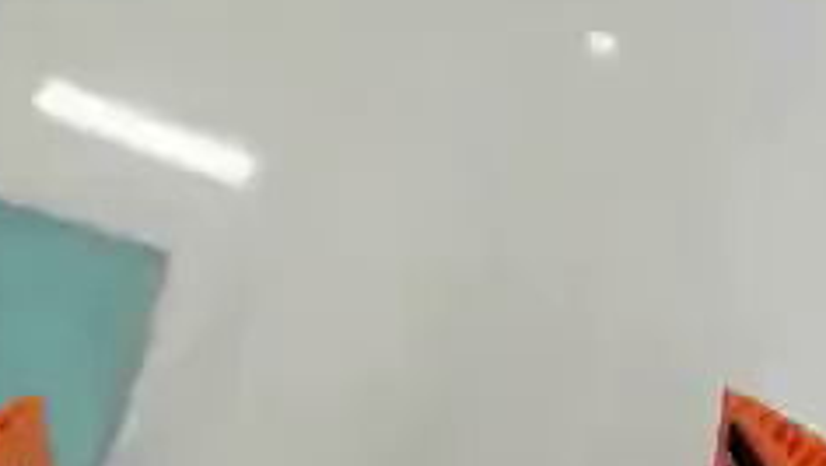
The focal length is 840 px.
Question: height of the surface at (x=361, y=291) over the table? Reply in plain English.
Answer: Its height is 0.0 cm.

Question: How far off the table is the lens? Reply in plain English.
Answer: The camera is at 28.9 cm.

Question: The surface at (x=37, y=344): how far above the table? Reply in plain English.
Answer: It's 1.6 cm up.

